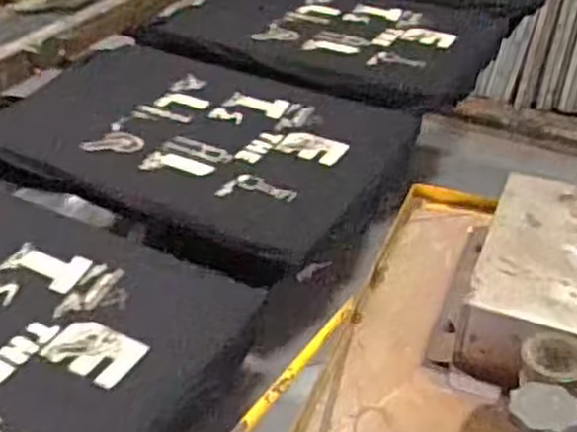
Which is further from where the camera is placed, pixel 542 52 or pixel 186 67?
pixel 542 52

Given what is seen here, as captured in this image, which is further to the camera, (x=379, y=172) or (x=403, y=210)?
(x=379, y=172)

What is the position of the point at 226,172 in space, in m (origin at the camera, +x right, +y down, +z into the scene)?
(-0.085, -0.061, 1.033)

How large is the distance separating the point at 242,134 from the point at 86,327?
1.384 ft

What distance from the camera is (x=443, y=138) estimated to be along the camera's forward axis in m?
2.876

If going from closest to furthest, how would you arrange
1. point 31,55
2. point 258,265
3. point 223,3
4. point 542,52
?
point 258,265
point 31,55
point 223,3
point 542,52

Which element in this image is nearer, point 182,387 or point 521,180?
point 521,180

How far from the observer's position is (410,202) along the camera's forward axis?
899 mm

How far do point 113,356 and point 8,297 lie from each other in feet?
0.504

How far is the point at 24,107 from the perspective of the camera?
3.932 ft

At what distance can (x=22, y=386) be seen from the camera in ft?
2.431

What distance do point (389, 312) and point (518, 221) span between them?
0.145 m

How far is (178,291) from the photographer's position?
91.1cm

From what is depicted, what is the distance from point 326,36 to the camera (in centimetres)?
137.6

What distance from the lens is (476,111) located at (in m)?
2.757

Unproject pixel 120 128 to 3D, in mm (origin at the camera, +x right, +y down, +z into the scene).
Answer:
(-252, -131, 1115)

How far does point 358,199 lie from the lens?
3.362 ft

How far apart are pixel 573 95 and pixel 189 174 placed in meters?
1.920

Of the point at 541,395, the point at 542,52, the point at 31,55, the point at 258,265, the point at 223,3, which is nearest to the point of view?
the point at 541,395

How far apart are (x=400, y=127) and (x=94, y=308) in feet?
1.819

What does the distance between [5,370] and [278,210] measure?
1.296 feet

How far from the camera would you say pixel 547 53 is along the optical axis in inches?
99.47

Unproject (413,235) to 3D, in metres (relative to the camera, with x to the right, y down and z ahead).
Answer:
(0.135, 0.021, 0.815)
